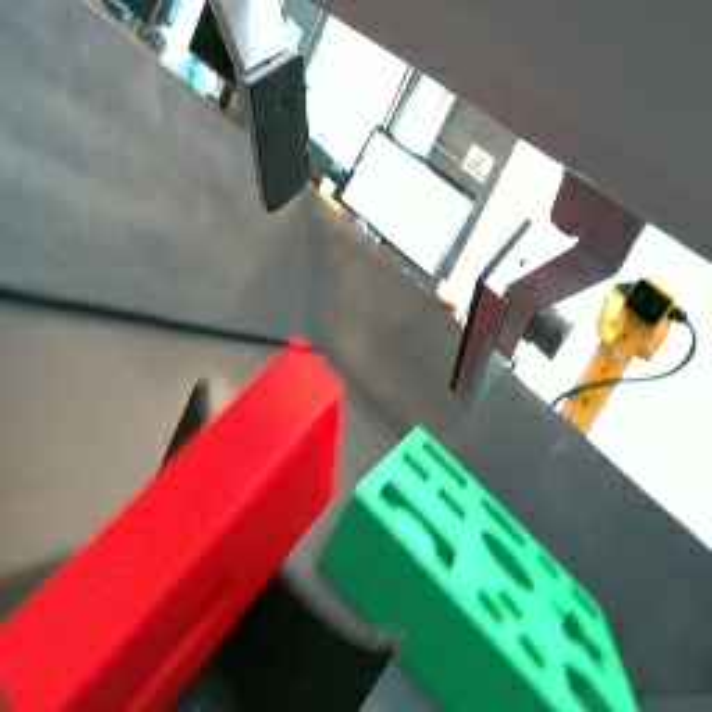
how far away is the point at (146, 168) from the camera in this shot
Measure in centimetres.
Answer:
The point at (146, 168) sits about 39.8 centimetres away.
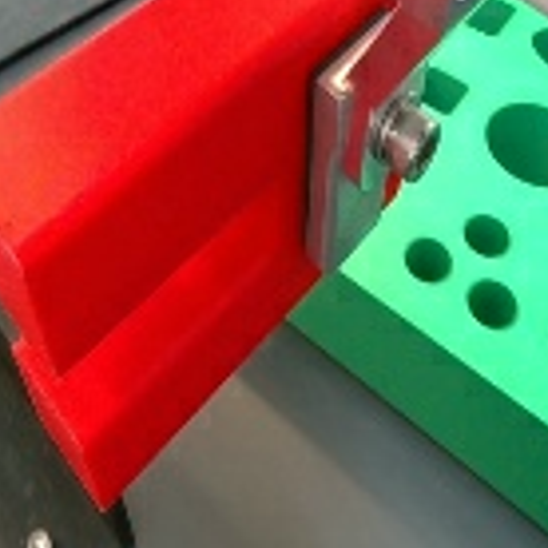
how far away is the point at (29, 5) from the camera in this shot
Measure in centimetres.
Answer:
The point at (29, 5) sits about 45.0 centimetres away.
